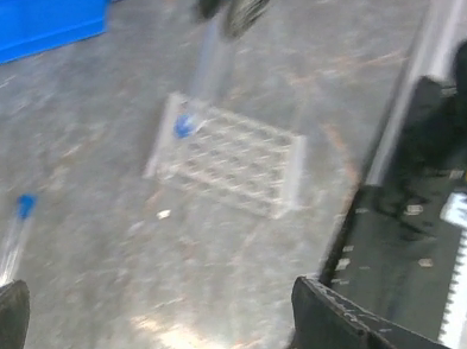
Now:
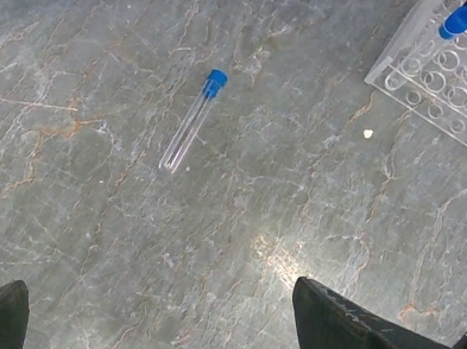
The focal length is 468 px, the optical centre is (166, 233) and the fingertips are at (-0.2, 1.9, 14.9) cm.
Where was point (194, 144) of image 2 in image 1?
[21, 260]
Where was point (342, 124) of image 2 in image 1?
[141, 211]
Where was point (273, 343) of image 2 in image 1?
out of view
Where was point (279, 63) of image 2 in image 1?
[78, 175]
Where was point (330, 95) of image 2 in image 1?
[126, 191]
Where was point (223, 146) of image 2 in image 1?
[47, 255]
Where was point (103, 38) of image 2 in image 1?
out of view
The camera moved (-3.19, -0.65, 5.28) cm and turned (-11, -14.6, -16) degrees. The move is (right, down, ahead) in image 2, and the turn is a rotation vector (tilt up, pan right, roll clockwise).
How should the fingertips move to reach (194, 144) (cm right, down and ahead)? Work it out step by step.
Same point in image 1: (21, 260)
Lens distortion: small
Corrected for the turn = (21, 260) rotated by (11, 14.6, 16) degrees = (153, 148)
Disparity in x = 153 - 194 = -41 px
Pixels from centre = 153 - 166 = -13 px
Depth = (focal length * move right - pixels from centre * move ahead) / disparity = (468 * (-3.19) - (-13) * 5.28) / (-41) = (-1492.92 - (-68.64)) / (-41) = -1424.28 / (-41) = 34.7 cm
Right of the camera = (x - centre x) * depth / focal length = (194 - 166) * 34.7 / 468 = 2.1 cm
Down from the camera = (y - centre y) * depth / focal length = (144 - 233) * 34.7 / 468 = -6.6 cm
From the fingertips = (right, down, depth) - fingertips = (2.1, -6.6, 34.7) - (-0.2, 1.9, 14.9) = (2.3, -8.5, 19.8) cm
Would the fingertips close on that exact spot? no
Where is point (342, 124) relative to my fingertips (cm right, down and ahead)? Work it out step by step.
Same point in image 1: (141, 211)
Lens distortion: small
Corrected for the turn = (141, 211) rotated by (11, 14.6, 16) degrees = (282, 129)
Disparity in x = 282 - 342 = -60 px
Pixels from centre = 282 - 166 = 116 px
Depth = (focal length * move right - pixels from centre * move ahead) / disparity = (468 * (-3.19) - 116 * 5.28) / (-60) = (-1492.92 - 612.48) / (-60) = -2105.4 / (-60) = 35.1 cm
Right of the camera = (x - centre x) * depth / focal length = (342 - 166) * 35.1 / 468 = 13.2 cm
Down from the camera = (y - centre y) * depth / focal length = (124 - 233) * 35.1 / 468 = -8.2 cm
From the fingertips = (right, down, depth) - fingertips = (13.2, -8.2, 35.1) - (-0.2, 1.9, 14.9) = (13.4, -10.1, 20.2) cm
Would the fingertips close on that exact spot? no
